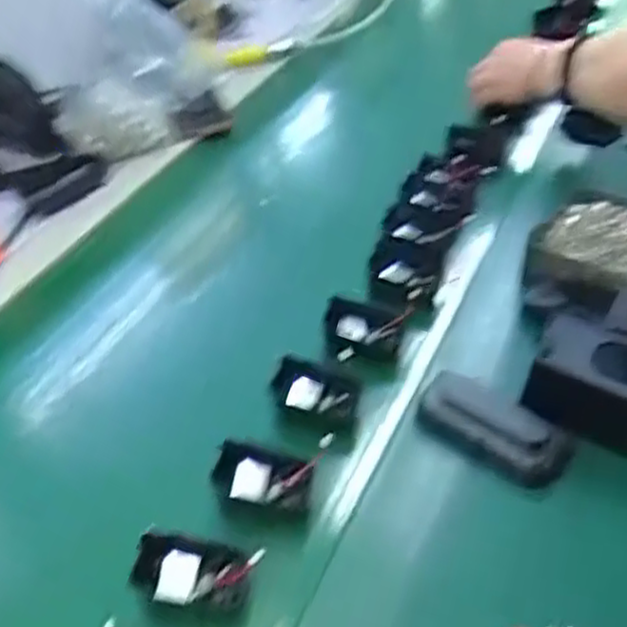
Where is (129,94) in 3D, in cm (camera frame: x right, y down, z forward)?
(-23.4, -27.8, 95.5)

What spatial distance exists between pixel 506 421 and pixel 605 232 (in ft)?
0.828

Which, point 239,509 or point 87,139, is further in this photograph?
point 87,139

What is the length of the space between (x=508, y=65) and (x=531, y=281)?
322 mm

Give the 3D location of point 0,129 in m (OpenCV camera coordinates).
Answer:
(-0.388, -0.227, 0.924)

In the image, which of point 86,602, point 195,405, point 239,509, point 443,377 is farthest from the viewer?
point 195,405

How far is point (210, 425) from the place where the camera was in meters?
1.296

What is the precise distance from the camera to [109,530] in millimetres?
1176

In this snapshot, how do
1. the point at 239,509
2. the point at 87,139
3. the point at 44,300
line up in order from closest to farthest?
the point at 239,509, the point at 87,139, the point at 44,300

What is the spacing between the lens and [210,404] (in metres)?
1.307

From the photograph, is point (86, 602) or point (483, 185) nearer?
point (483, 185)

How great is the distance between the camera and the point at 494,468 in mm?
527

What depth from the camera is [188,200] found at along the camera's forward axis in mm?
1073

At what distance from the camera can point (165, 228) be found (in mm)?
1108

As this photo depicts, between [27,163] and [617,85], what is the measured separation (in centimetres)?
68.5

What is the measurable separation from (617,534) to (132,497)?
34.30 inches

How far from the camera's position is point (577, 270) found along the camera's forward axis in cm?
64.8

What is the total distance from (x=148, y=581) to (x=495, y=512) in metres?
0.256

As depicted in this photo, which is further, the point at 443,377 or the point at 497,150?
the point at 497,150

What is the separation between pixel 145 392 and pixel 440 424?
31.33 inches

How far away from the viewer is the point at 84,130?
887mm

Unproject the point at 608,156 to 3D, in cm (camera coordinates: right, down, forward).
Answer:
(32.1, -17.1, 83.2)

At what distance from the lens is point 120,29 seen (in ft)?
3.004
